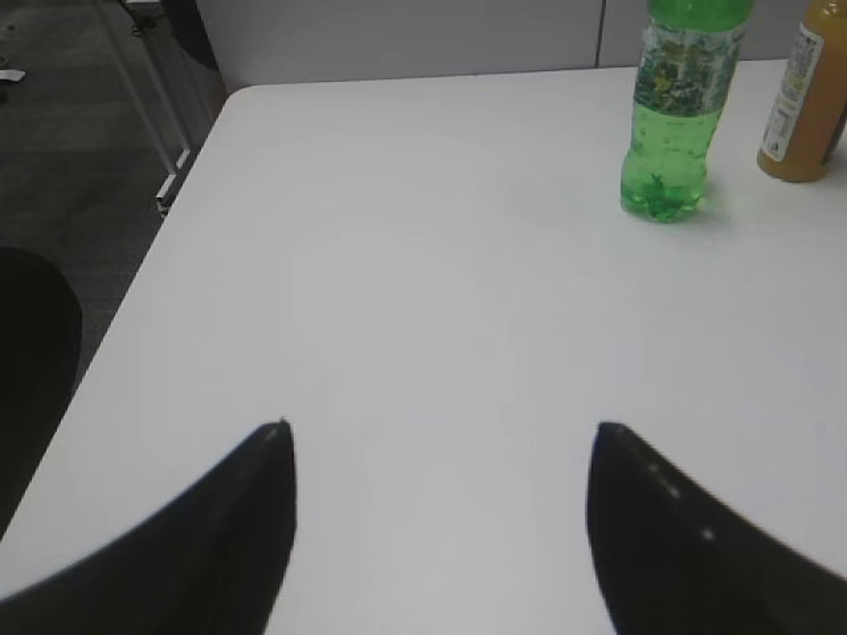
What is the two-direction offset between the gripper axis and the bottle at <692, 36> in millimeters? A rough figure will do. right 144 mm and up 82 mm
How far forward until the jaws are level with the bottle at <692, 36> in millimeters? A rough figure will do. 293 mm
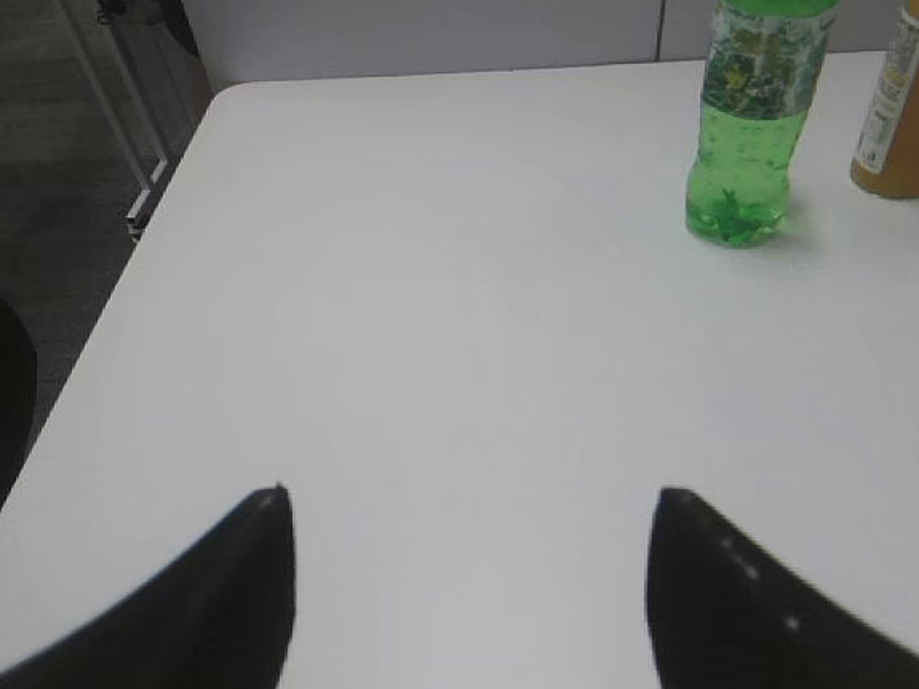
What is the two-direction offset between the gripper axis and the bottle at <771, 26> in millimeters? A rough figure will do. right 143 mm and up 80 mm
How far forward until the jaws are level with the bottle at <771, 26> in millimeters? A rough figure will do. 294 mm
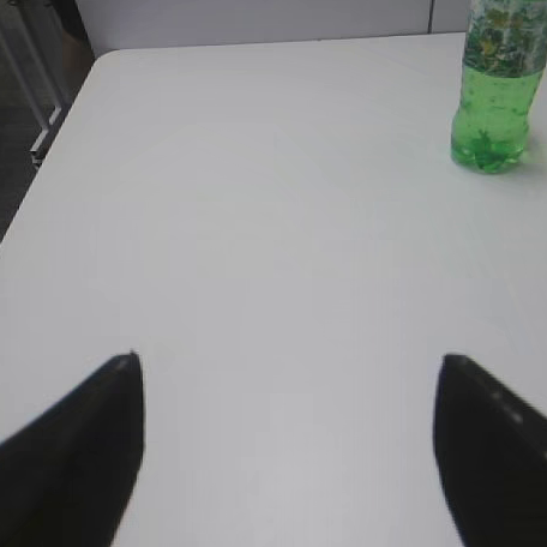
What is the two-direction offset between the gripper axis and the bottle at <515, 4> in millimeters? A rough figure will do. right 143 mm and up 82 mm
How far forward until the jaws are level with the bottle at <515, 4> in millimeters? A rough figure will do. 294 mm
